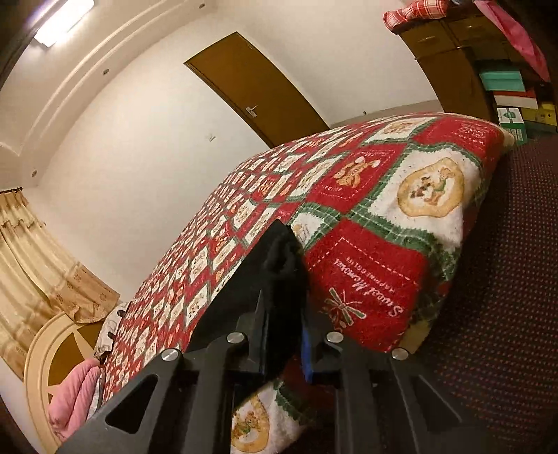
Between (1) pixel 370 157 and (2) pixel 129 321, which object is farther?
(2) pixel 129 321

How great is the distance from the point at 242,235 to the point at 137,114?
2.533 m

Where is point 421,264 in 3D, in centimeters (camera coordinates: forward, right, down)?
(8.7, 6.7, 1.2)

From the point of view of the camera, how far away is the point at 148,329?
0.608 meters

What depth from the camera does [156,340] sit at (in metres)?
0.475

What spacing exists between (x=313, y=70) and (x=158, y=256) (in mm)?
2863

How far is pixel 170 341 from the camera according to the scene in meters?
0.373

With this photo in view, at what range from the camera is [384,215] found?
0.408ft

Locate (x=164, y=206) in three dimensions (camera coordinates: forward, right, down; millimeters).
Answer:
(2190, -1331, -376)

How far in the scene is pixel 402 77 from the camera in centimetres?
120.3

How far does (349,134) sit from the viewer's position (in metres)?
0.340

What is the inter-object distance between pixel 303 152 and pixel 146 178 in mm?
2213

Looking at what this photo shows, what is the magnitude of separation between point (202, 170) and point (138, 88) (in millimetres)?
1443

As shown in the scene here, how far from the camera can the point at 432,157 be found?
0.118m

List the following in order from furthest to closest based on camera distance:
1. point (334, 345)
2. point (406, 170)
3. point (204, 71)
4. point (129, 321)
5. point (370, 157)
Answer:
point (204, 71) > point (129, 321) > point (370, 157) > point (406, 170) > point (334, 345)

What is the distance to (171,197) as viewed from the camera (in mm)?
2200

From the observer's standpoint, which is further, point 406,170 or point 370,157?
point 370,157
